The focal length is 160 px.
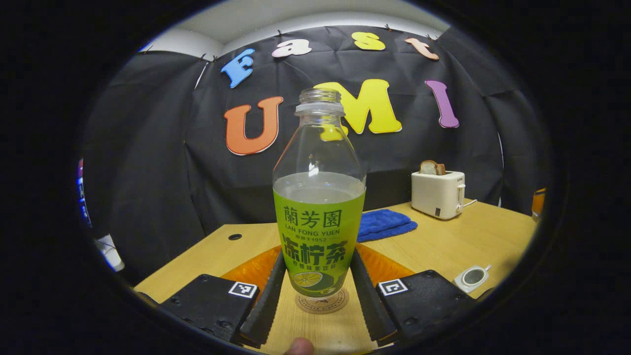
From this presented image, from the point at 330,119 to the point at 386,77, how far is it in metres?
0.84

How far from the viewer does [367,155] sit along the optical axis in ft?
2.01

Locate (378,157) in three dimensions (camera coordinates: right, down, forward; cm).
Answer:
(26.4, -11.2, 61.4)

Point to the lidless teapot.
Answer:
[472, 277]

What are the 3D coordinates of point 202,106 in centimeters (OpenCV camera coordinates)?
(-64.6, -48.2, 62.6)

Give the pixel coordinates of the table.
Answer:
[458,241]

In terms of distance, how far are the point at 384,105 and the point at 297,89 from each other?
0.41m

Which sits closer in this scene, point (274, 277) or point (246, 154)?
point (274, 277)

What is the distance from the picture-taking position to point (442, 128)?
0.51 meters

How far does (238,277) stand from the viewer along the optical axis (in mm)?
75

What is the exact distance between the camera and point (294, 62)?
601 mm

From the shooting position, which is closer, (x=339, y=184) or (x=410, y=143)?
(x=339, y=184)

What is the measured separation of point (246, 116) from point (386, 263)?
780mm

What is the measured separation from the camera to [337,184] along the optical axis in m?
0.08

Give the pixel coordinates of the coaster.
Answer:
(322, 303)

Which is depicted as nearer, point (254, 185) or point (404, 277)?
point (404, 277)

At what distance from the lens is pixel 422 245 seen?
11.20 inches

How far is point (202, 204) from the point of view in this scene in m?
0.64

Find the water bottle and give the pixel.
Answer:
(319, 207)

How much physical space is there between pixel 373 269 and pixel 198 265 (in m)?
0.43

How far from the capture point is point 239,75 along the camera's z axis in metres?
0.64
